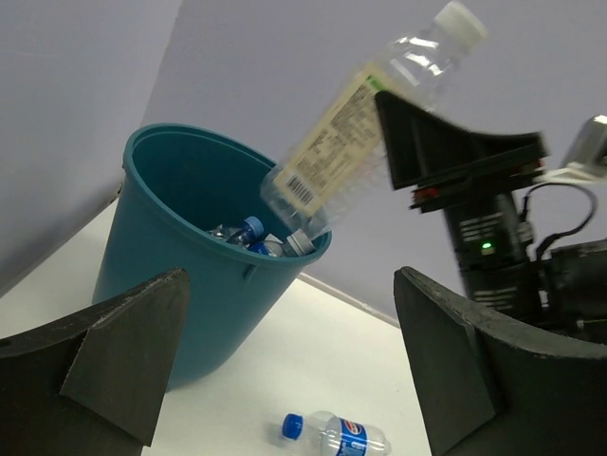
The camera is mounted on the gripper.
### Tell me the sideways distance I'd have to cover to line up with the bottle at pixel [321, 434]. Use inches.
Right: 1.0 inches

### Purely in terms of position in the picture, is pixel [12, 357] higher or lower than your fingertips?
Lower

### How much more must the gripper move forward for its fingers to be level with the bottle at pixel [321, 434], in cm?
~2.1 centimetres

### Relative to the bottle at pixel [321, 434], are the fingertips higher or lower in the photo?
Higher

